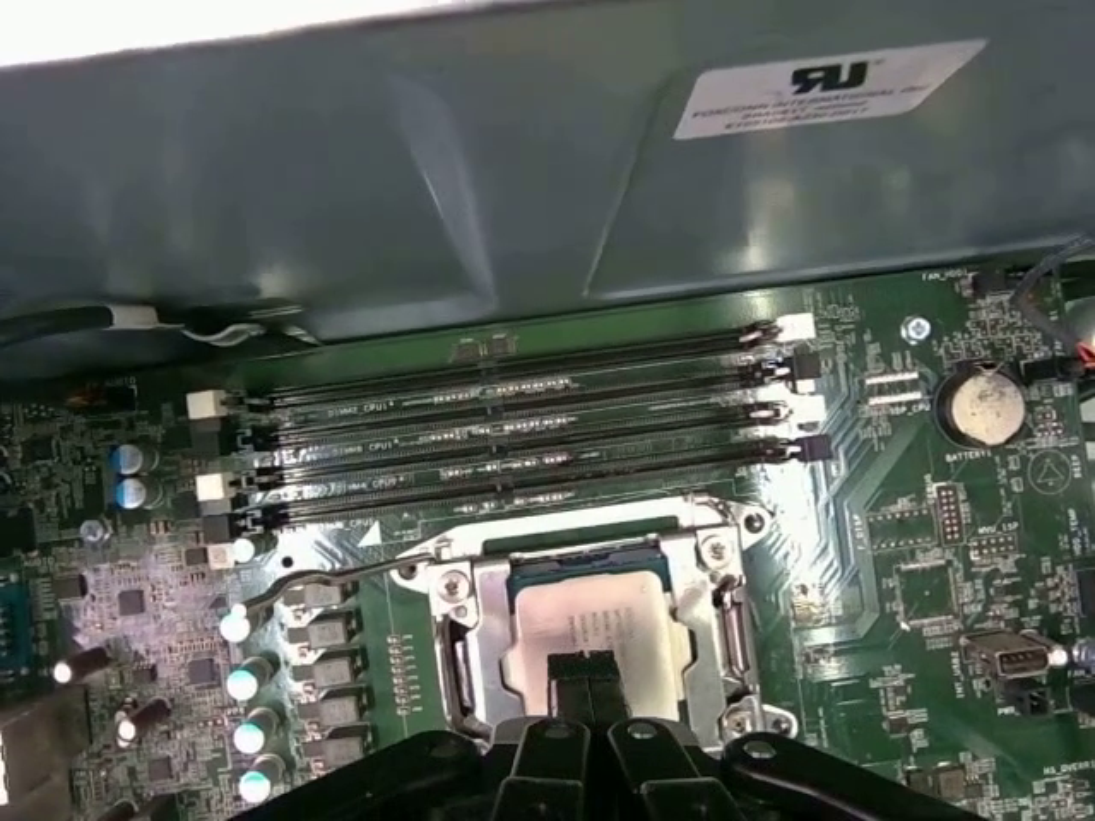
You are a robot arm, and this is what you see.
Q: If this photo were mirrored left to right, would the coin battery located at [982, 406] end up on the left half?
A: yes
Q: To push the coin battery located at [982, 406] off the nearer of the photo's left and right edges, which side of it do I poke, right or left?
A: left
